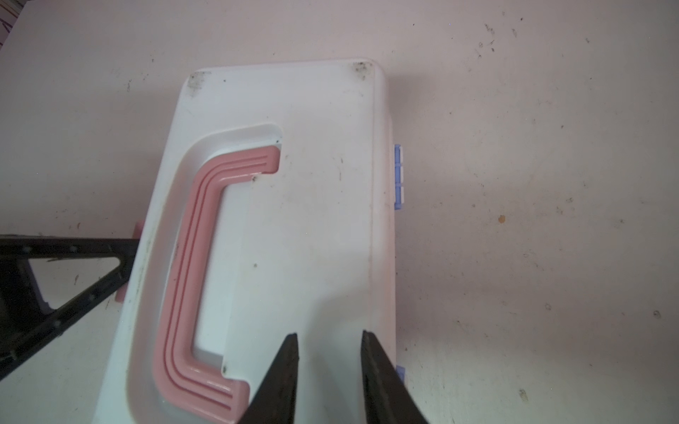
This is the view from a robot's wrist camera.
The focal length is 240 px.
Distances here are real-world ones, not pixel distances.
Prompt: Next, the distance between the spot at 219,141 and the spot at 499,203.
Response: 0.25 metres

Prompt: hey which is further back, the spot at 293,263 or the spot at 465,410
Response: The spot at 465,410

Prompt: please estimate depth for the spot at 386,15
Response: 0.32 metres

Prompt: Answer this for the image: the spot at 219,141 closer to the camera than the spot at 440,369? (yes/no)
Response: Yes

Prompt: Depth of the spot at 499,203 from the viewer?
Response: 0.23 metres

Prompt: What's the depth to the spot at 244,134?
Response: 0.14 metres

Prompt: How much is the distance from the spot at 440,369 to the spot at 386,15?
Response: 0.39 metres

